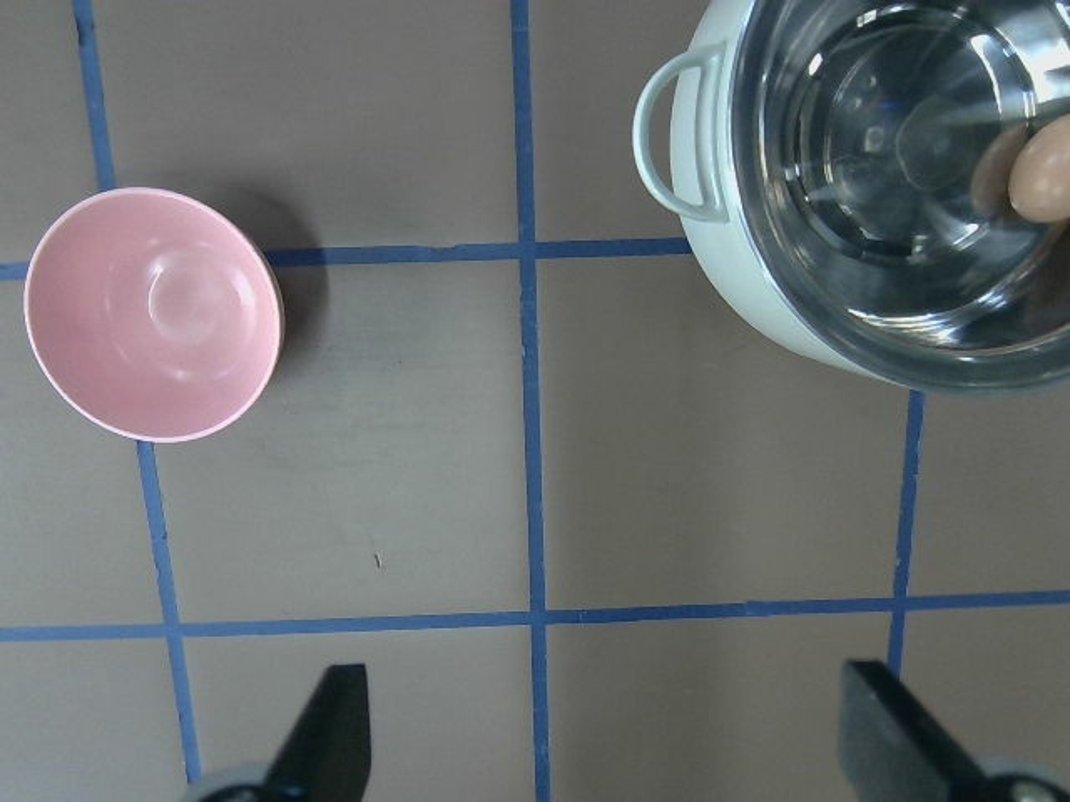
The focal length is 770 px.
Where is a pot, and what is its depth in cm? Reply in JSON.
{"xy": [848, 137], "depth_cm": 40.3}
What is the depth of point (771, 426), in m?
0.483
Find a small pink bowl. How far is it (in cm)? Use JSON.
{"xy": [154, 308], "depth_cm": 45.2}
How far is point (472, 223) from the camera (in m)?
0.453
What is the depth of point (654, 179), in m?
0.336
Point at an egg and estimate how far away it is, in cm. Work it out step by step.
Location: (1042, 166)
Endpoints: (1039, 131), (1039, 223)
Size in pixels = 223 - 131 = 92 px
Actual size ≈ 4.5 cm
Depth = focal length * actual size / size in pixels = 770 * 4.5 / 92 = 37.7 cm
